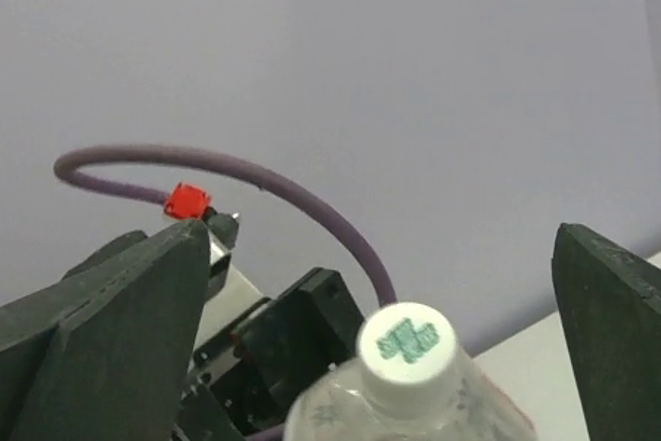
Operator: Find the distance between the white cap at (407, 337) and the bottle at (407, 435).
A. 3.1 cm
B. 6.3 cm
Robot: A
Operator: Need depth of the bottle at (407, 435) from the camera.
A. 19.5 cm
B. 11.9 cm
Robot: A
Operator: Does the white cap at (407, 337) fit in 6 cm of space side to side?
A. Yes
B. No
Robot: A
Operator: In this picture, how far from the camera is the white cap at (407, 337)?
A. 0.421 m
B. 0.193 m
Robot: B
